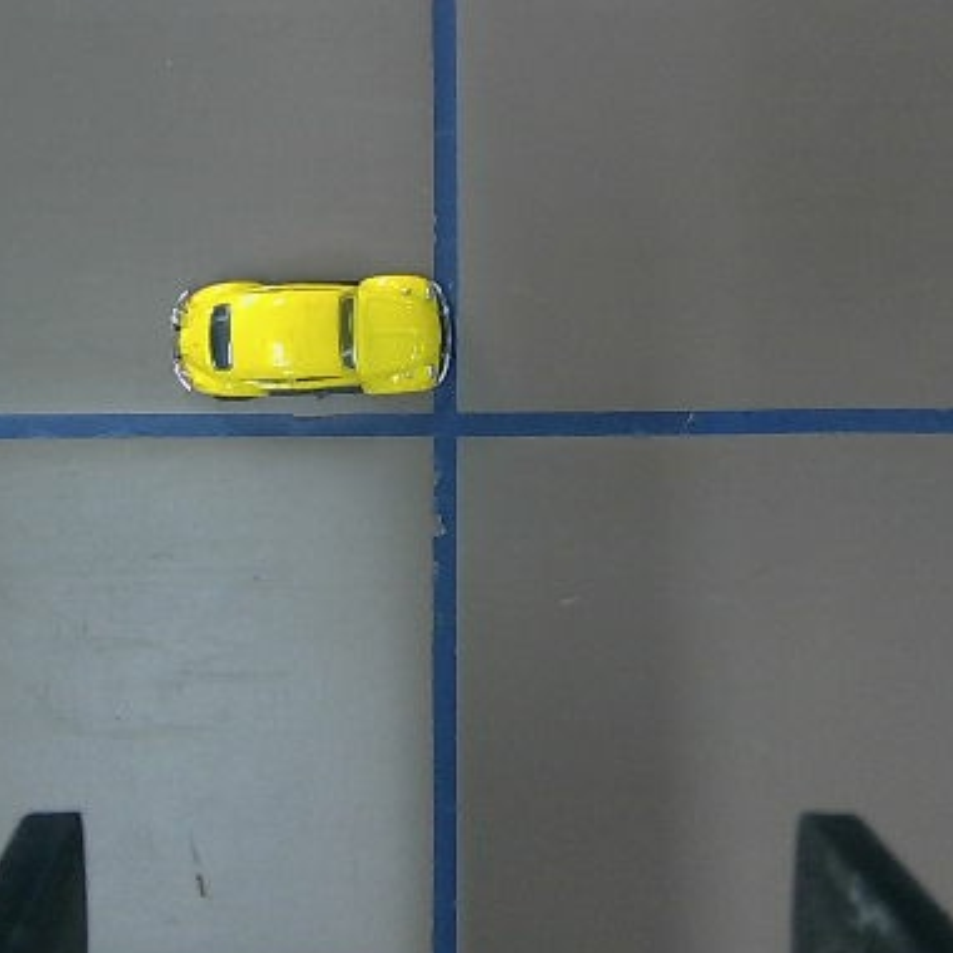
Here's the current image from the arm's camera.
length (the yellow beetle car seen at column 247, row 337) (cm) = 11.1
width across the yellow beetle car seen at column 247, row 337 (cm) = 4.2
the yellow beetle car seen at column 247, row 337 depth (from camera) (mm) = 449
